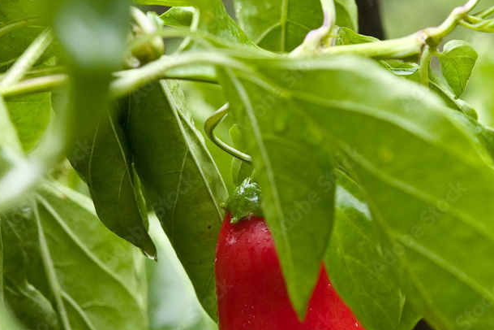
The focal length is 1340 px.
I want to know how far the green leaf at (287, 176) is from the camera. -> 29.7 cm.
